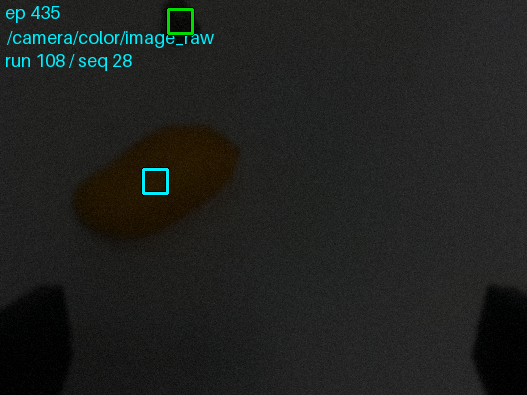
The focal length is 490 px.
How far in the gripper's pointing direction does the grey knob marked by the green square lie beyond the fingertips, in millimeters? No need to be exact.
370 mm.

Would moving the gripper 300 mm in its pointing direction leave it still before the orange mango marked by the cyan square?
Nope.

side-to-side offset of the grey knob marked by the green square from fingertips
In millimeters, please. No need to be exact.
Left 75 mm.

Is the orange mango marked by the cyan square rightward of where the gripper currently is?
Nope.

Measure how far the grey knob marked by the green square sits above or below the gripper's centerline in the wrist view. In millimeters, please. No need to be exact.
Up 52 mm.

